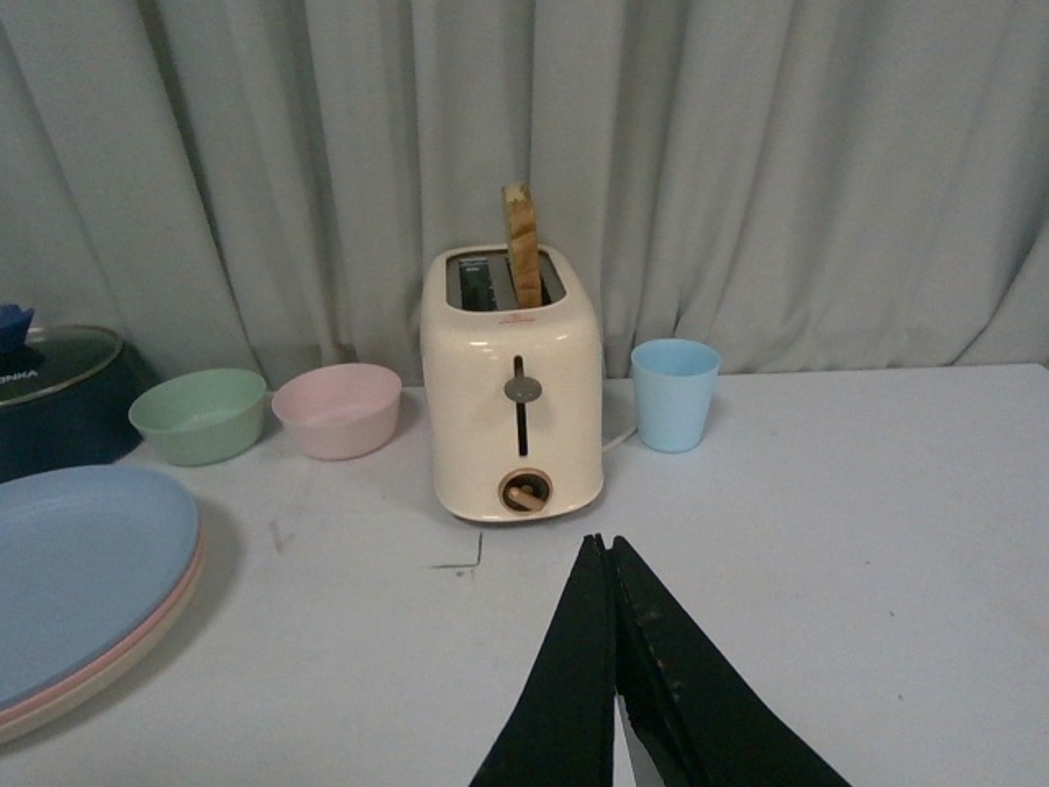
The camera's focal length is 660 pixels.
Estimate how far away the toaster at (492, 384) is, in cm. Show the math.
Actual size ≈ 12.4 cm
Opposite edges: (425, 388), (600, 378)
Size in pixels = √((600 - 425)² + (388 - 378)²) = 175 px
Depth = focal length × actual size / size in pixels = 660 × 12.4 / 175 = 46.8 cm
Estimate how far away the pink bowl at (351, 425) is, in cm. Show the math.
Actual size ≈ 11.4 cm
Opposite edges: (274, 412), (397, 412)
Size in pixels = 397 - 274 = 123 px
Depth = focal length × actual size / size in pixels = 660 × 11.4 / 123 = 61.2 cm
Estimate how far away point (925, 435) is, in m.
0.605
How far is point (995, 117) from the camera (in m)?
0.557
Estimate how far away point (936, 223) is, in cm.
61.0
